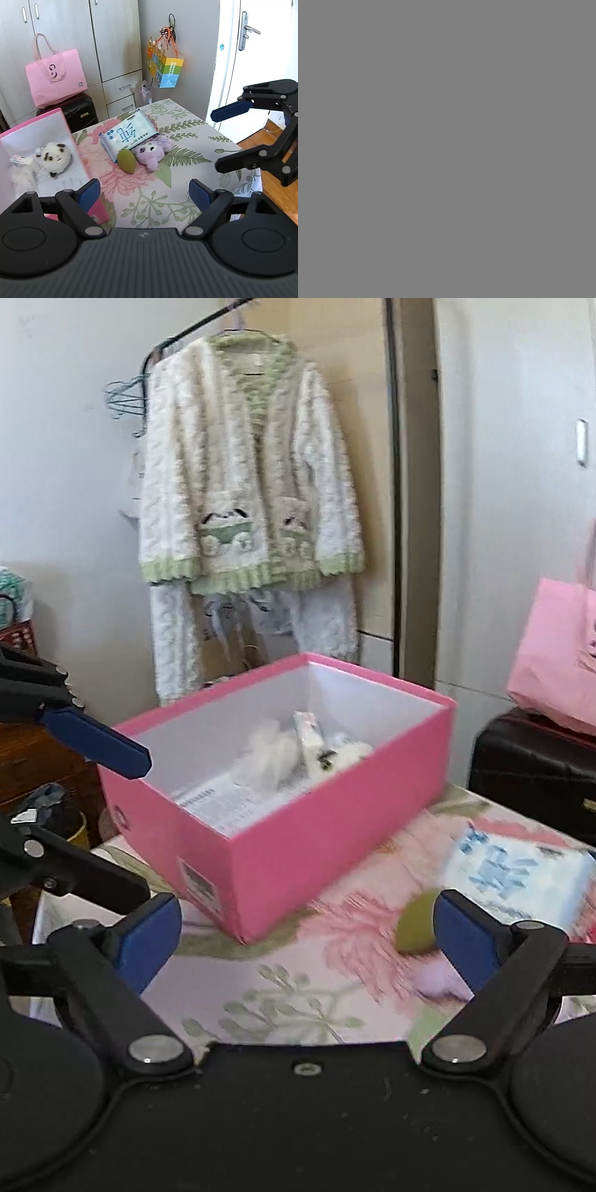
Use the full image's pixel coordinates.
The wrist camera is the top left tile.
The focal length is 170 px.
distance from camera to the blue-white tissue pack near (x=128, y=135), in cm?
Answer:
~40.2 cm
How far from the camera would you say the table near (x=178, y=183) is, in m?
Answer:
~0.363 m
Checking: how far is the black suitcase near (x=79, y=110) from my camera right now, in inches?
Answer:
~33.7 in
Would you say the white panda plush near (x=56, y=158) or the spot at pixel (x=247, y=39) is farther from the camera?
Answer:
the spot at pixel (x=247, y=39)
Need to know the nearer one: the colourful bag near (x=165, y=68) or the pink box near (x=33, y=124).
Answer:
the pink box
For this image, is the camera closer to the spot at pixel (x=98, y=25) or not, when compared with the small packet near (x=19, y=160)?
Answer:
no
